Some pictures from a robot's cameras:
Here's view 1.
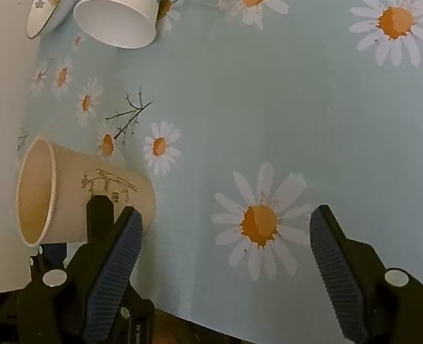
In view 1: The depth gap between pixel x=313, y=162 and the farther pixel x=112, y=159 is 12.2 cm.
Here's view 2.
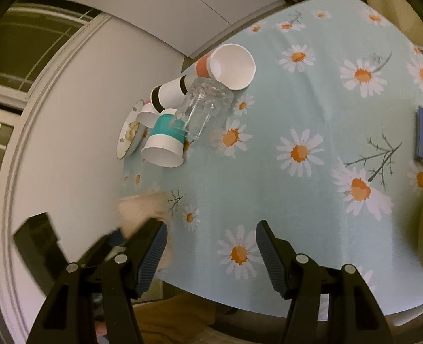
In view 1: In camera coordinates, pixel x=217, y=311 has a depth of 19.7 cm.
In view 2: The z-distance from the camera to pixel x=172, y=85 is 30.6 cm.
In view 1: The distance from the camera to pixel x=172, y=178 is 23.7 cm.
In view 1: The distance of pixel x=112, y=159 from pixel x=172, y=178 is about 8.2 cm.
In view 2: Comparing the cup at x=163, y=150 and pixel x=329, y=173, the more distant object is the cup at x=163, y=150.
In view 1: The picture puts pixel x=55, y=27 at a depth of 43.9 cm.
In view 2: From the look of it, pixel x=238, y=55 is 21.9 cm from the camera.
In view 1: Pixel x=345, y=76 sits 16.1 cm from the camera.
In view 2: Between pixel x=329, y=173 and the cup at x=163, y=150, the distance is 23.6 cm.
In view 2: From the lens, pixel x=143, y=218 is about 16.4 cm away.
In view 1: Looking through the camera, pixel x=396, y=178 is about 13.9 cm away.
